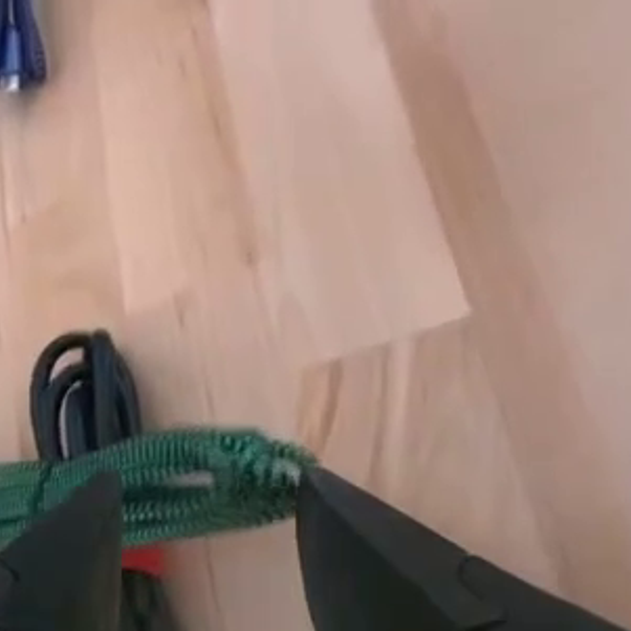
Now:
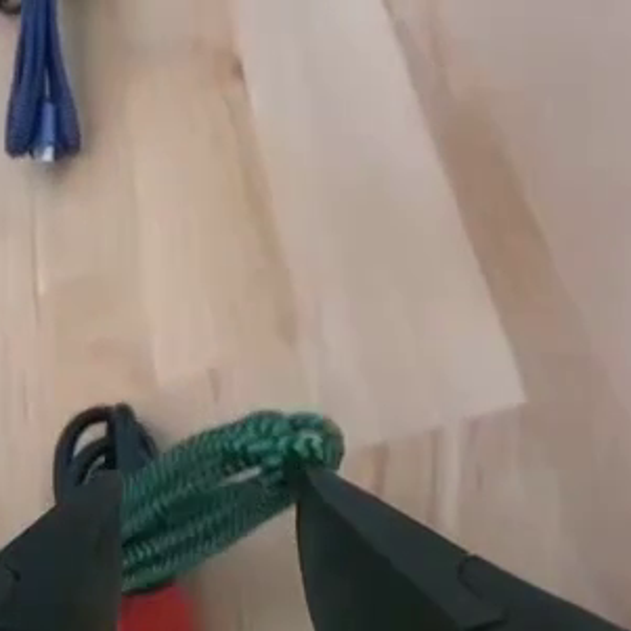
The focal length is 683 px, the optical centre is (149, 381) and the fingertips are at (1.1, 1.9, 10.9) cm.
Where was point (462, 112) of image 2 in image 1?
[422, 39]
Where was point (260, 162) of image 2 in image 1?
[224, 90]
